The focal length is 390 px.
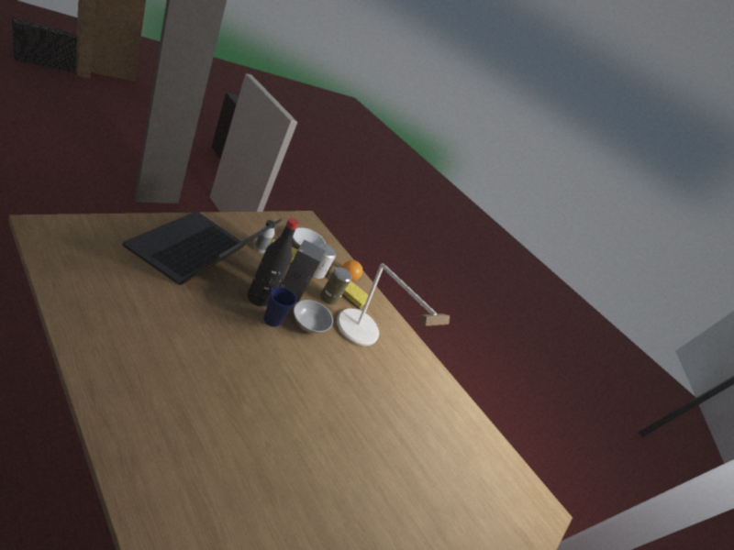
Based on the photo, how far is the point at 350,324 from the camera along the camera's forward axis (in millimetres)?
1286

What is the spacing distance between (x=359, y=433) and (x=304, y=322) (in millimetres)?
373

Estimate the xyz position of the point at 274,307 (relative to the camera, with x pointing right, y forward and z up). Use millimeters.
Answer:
(-257, 1094, -91)

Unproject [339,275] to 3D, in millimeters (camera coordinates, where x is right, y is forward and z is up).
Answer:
(-88, 1278, -1)

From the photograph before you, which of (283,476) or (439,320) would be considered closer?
(283,476)

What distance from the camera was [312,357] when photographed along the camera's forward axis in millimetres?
1134

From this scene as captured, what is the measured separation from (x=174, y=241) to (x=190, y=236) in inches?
2.36

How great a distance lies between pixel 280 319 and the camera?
3.709 feet

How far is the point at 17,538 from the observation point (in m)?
1.15

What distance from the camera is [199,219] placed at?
132.9 centimetres

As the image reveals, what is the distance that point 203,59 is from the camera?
6.713 ft

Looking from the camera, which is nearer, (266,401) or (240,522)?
(240,522)

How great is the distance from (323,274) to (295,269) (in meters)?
0.21

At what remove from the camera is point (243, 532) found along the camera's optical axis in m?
0.74

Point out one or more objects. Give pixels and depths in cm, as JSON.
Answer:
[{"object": "cup", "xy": [276, 309], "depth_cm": 109.5}, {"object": "can", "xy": [336, 285], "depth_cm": 128.6}, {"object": "bottle", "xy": [264, 238], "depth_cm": 133.3}, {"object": "box", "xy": [303, 268], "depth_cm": 120.0}]

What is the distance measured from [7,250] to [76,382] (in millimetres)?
1473

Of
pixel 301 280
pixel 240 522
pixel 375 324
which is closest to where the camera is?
pixel 240 522

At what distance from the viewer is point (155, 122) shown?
212.8 cm
